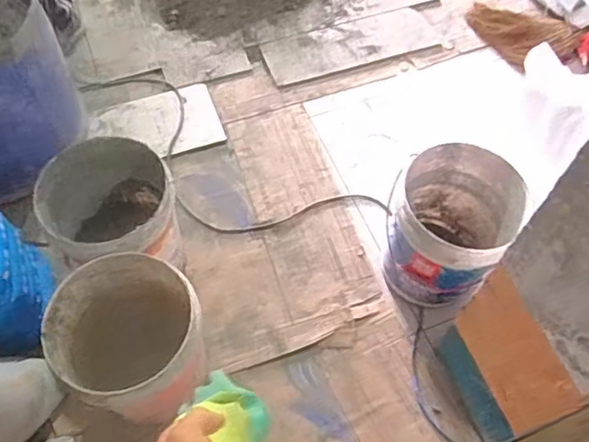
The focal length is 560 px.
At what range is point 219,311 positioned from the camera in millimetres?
1482

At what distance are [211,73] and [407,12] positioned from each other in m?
0.718

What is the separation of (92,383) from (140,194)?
0.502m

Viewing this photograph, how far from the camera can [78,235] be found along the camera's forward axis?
4.829 feet

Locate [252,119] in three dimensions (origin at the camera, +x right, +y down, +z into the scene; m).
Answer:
(-0.132, -0.321, 1.786)

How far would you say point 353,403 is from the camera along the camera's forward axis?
135.2 cm

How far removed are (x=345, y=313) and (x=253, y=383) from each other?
0.296m

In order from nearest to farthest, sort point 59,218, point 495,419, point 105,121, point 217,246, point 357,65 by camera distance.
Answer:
point 495,419 → point 59,218 → point 217,246 → point 105,121 → point 357,65

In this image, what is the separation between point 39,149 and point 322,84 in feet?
2.930

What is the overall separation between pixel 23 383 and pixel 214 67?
1.113m

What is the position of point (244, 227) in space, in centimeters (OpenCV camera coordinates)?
(-14.2, 1.9, 159.3)

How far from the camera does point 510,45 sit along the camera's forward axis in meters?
1.835

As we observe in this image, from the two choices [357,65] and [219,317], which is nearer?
[219,317]

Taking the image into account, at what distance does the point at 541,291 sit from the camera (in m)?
0.904

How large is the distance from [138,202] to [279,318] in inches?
19.09

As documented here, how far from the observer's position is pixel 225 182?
1.658 meters

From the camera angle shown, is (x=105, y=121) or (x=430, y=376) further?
(x=105, y=121)

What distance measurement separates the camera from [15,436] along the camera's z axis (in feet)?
3.829

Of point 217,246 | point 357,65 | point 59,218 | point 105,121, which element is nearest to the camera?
point 59,218

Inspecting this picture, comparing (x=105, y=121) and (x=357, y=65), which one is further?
(x=357, y=65)

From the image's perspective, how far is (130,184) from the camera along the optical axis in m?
1.474

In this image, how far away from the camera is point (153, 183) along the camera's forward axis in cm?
148.0

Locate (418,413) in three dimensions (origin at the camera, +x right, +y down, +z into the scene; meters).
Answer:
(0.294, 0.455, 1.333)
